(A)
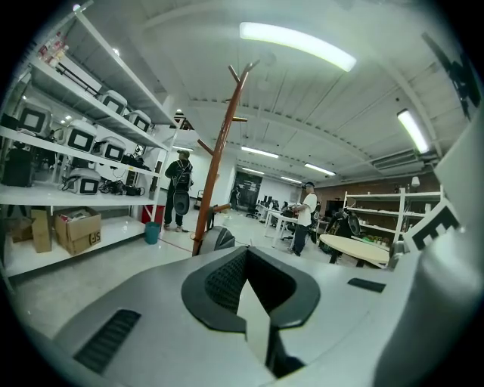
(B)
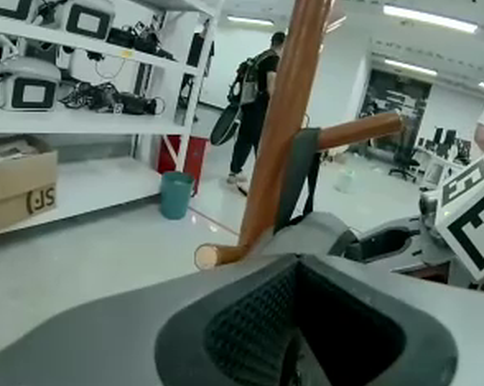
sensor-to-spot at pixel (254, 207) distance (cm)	21
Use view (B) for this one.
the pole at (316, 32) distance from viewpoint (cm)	16
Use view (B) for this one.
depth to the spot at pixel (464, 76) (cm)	318
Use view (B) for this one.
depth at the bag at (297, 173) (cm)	19
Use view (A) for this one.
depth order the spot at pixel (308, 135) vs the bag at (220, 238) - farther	spot at pixel (308, 135)
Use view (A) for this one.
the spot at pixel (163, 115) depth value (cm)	122
